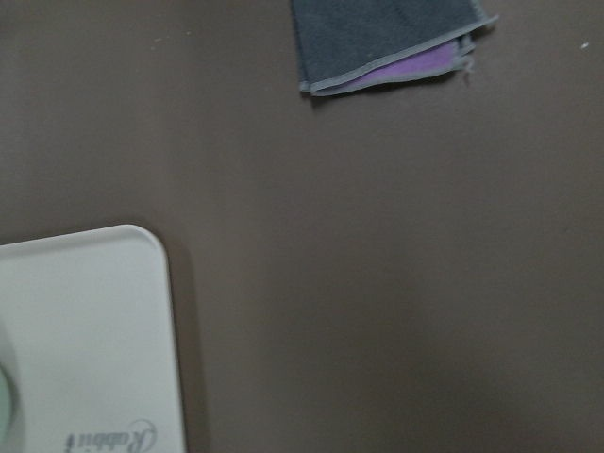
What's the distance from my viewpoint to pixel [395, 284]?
31.3 cm
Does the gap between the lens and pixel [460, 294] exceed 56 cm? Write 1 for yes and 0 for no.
0
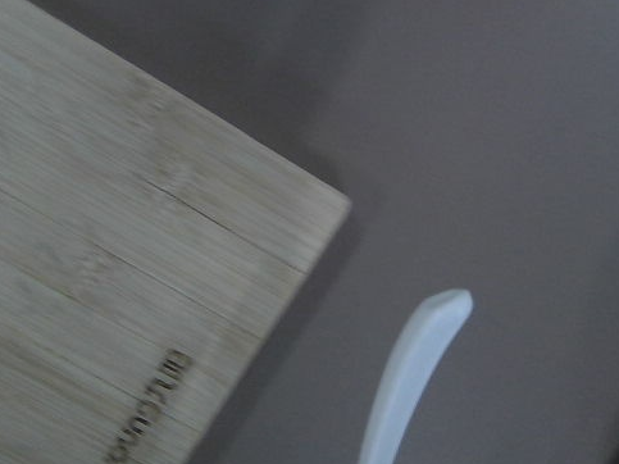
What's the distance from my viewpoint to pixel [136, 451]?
24.4 cm
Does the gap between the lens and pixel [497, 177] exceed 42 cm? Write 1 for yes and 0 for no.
0
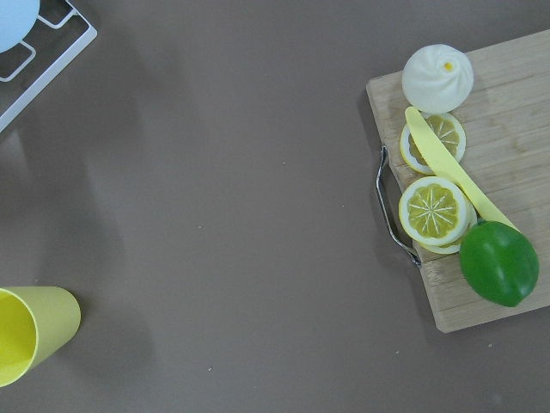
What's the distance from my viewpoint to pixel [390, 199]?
38.1 cm
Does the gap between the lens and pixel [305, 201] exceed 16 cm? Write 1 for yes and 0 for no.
1
